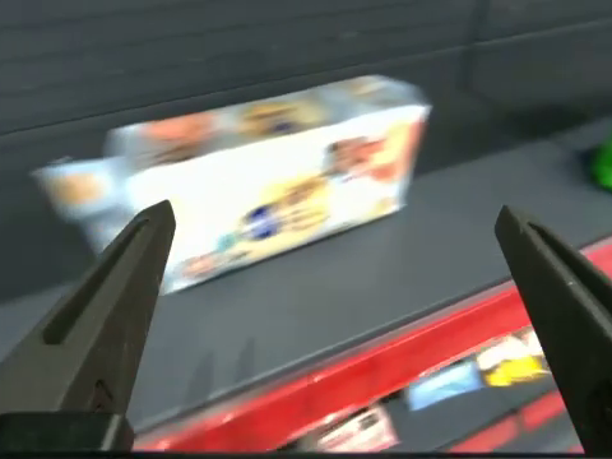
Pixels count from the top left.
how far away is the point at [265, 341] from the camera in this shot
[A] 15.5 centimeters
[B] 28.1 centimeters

B

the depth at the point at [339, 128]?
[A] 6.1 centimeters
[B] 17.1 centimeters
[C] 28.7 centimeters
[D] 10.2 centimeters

C

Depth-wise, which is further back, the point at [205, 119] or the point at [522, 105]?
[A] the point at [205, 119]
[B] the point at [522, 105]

B

